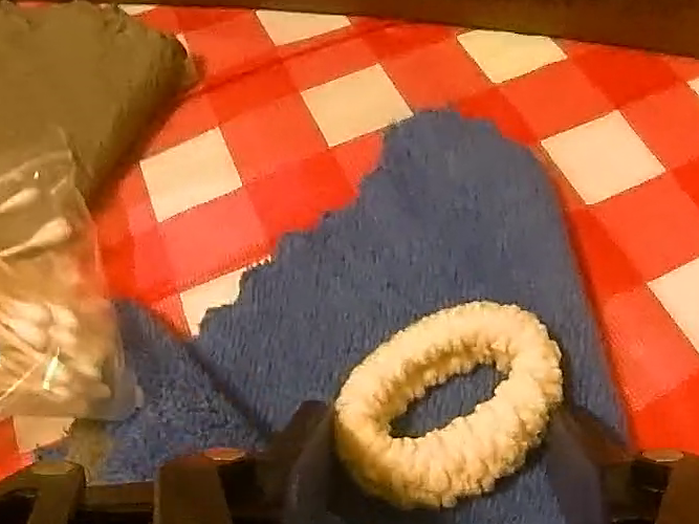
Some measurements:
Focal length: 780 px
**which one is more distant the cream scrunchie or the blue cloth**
blue cloth

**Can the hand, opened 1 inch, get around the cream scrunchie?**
No.

